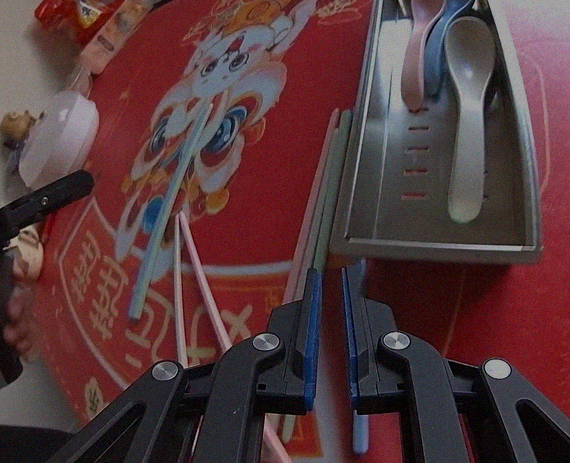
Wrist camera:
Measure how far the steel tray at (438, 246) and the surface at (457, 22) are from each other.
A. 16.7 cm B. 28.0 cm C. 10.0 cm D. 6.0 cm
A.
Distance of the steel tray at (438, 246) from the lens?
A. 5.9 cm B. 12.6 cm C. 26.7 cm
B.
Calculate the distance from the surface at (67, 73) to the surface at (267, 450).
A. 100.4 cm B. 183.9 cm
A.
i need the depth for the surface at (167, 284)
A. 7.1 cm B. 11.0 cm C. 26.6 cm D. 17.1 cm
C.
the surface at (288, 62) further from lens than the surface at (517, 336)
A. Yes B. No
A.
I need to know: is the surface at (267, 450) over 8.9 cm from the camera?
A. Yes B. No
A.
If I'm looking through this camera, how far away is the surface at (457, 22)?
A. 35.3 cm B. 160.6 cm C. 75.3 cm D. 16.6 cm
D.
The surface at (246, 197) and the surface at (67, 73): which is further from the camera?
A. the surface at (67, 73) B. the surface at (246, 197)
A.
